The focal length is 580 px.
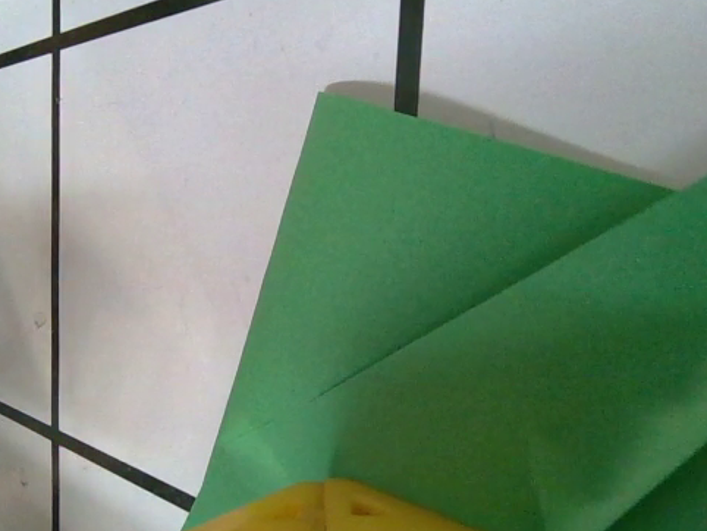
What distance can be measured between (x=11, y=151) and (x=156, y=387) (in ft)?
0.283

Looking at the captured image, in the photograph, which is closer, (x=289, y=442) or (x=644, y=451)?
(x=644, y=451)

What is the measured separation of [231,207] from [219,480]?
5.1 cm

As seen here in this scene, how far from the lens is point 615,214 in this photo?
0.219ft

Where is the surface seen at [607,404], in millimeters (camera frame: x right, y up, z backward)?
(28, -15, -64)

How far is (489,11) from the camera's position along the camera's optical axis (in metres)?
0.079

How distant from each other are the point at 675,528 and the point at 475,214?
0.139ft

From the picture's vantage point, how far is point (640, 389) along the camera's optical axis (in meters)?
0.063

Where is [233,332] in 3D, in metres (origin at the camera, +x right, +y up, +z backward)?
(-0.022, -0.012, -0.106)

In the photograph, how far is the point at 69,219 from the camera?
0.139 meters

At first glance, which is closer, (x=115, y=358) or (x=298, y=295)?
(x=298, y=295)

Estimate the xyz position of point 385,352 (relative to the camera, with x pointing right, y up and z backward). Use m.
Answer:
(0.004, -0.013, -0.083)

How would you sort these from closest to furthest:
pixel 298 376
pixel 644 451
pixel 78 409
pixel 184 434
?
pixel 644 451, pixel 298 376, pixel 184 434, pixel 78 409

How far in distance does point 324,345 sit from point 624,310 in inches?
1.71

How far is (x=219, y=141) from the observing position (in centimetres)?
10.8

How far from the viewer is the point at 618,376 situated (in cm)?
6.4

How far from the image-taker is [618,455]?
0.064m

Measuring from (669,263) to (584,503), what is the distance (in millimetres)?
28

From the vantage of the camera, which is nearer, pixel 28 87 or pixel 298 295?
pixel 298 295

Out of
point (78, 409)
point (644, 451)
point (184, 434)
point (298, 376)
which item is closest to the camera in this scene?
point (644, 451)

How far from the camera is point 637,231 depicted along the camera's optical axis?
0.207 feet

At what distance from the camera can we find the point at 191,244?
0.113 metres
